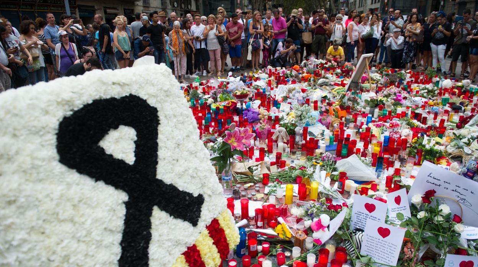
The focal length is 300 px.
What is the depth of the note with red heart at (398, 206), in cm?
210.7
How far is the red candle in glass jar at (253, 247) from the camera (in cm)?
210.0
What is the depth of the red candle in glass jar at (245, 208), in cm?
242.0
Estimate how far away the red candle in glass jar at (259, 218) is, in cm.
237.3
